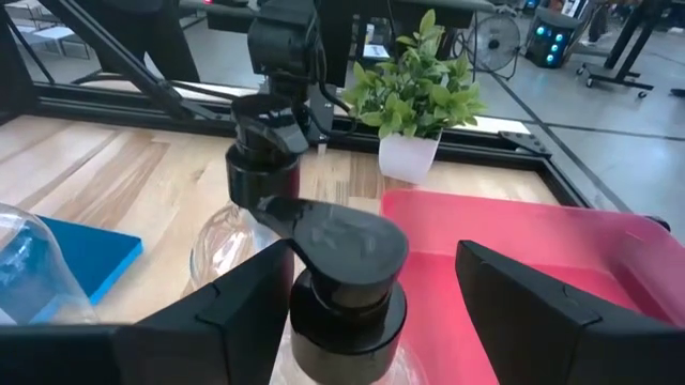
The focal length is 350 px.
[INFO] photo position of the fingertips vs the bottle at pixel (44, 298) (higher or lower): Higher
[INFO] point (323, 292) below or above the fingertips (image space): Below
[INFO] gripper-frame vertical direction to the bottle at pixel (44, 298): Down
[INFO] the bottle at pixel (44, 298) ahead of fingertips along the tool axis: 5 centimeters
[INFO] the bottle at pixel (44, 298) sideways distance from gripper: Left 16 centimeters
